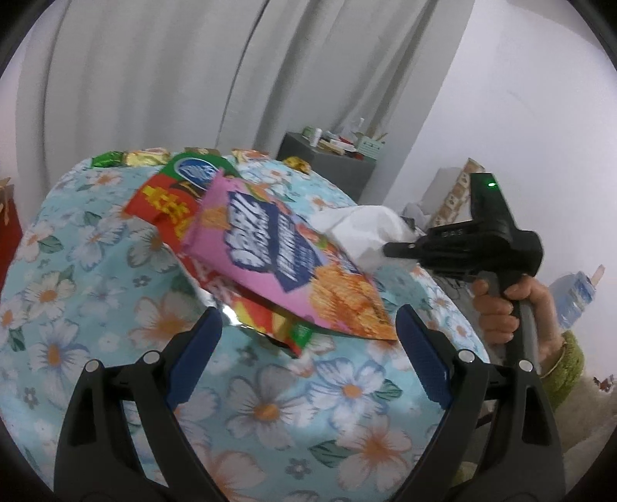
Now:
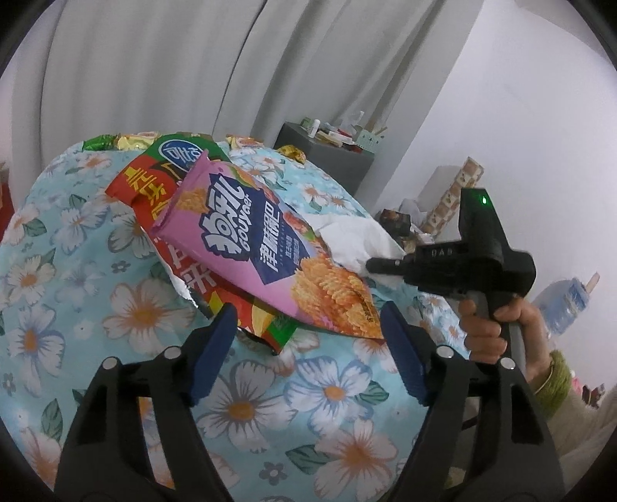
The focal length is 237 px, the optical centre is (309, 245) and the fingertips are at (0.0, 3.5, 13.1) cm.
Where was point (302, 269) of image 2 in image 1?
[316, 277]
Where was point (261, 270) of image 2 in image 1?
[280, 280]
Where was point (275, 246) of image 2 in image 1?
[292, 257]
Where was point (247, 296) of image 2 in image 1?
[269, 305]
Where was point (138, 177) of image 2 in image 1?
[159, 196]
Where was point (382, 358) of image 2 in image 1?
[394, 357]
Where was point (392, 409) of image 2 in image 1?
[406, 405]
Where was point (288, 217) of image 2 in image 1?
[301, 229]
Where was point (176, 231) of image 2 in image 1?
[202, 248]
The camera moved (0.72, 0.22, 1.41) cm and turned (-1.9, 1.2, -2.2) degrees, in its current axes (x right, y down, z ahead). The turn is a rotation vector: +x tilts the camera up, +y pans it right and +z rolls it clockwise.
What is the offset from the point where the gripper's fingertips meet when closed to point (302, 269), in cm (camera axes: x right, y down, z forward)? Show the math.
In image 1: (316, 277)
Lens distortion: small
With the camera's turn undone = (316, 277) rotated by (1.9, -1.2, 2.2) degrees = (310, 269)
Disparity in x = 310 - 302 = 8 px, too small to triangulate
Estimated depth: about 19.9 cm
Right of the camera = (x - centre x) * depth / focal length = (302 - 309) * 19.9 / 237 = -0.6 cm
Down from the camera = (y - centre y) * depth / focal length = (269 - 245) * 19.9 / 237 = 2.0 cm
Offset = (right, down, depth) - fingertips = (-0.6, 2.0, 19.9) - (0.0, 3.5, 13.1) = (-0.6, -1.5, 6.8) cm
Between the fingers? no
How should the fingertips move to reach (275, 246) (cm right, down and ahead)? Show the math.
In image 1: (292, 257)
Lens distortion: too large to triangulate
Estimated depth: about 18.4 cm
Right of the camera = (x - centre x) * depth / focal length = (275 - 309) * 18.4 / 237 = -2.6 cm
Down from the camera = (y - centre y) * depth / focal length = (246 - 245) * 18.4 / 237 = 0.1 cm
Offset = (right, down, depth) - fingertips = (-2.6, 0.1, 18.4) - (0.0, 3.5, 13.1) = (-2.6, -3.4, 5.3) cm
Between the fingers? no
